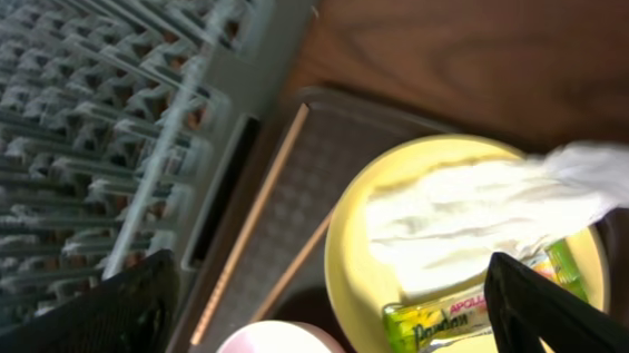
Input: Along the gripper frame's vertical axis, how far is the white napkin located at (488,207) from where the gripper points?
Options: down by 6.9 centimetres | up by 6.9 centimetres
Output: down by 6.9 centimetres
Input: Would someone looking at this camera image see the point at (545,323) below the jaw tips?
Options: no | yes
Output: yes
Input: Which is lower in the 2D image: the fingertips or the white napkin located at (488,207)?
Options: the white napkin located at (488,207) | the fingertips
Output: the fingertips
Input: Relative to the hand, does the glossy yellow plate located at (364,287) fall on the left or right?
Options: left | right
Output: right
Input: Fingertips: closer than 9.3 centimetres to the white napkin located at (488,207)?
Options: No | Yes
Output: No
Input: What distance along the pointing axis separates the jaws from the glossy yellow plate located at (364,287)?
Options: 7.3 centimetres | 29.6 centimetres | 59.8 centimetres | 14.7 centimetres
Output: 14.7 centimetres
